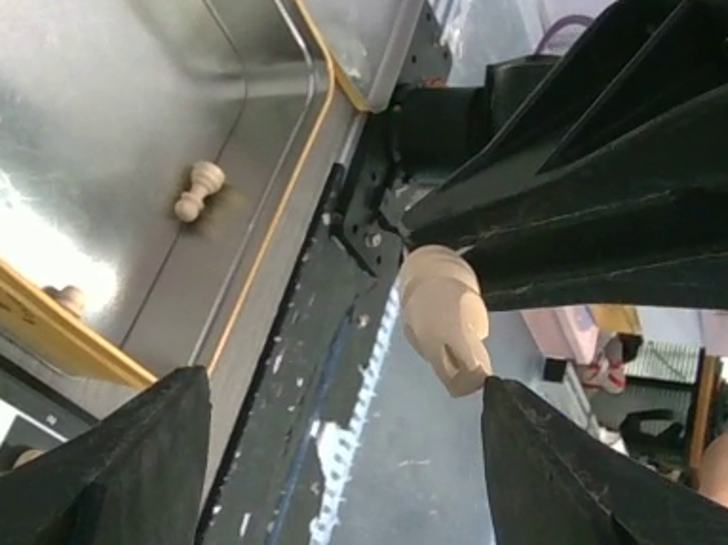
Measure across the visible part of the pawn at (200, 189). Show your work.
Actual size ≈ 3.0 cm
Edge pixels: (186, 223), (212, 164)
Size in pixels = √((212 - 186)² + (223 - 164)²) = 64 px
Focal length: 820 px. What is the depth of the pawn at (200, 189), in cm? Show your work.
Depth = focal length · actual size / size in pixels = 820 · 3.0 / 64 = 38.4 cm
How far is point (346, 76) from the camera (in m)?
0.51
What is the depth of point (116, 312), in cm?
35.7
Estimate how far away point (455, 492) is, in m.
0.73
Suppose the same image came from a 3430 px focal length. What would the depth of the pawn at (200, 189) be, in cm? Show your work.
Depth = focal length · actual size / size in pixels = 3430 · 3.0 / 64 = 160.8 cm
